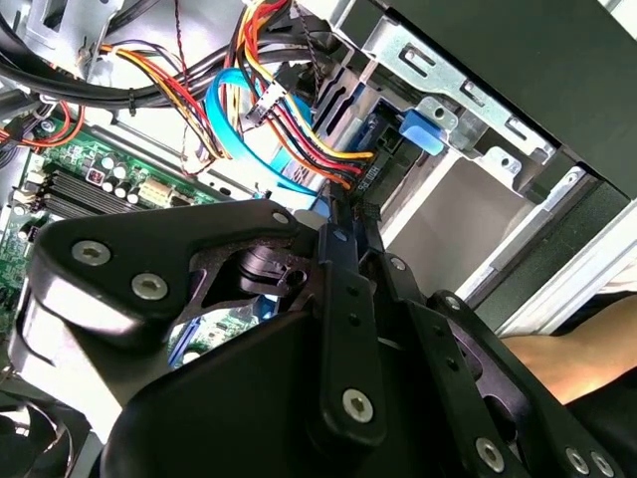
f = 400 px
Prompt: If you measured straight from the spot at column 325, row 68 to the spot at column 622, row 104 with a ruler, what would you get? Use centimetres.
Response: 15.9 centimetres

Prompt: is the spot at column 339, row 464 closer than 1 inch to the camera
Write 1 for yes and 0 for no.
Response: 0

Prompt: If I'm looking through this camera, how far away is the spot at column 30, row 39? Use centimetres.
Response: 20.7 centimetres

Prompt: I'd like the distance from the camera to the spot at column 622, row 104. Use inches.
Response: 5.4 inches

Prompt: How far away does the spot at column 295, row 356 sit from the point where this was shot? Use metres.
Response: 0.077 metres

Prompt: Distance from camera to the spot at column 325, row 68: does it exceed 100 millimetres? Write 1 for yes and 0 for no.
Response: 1

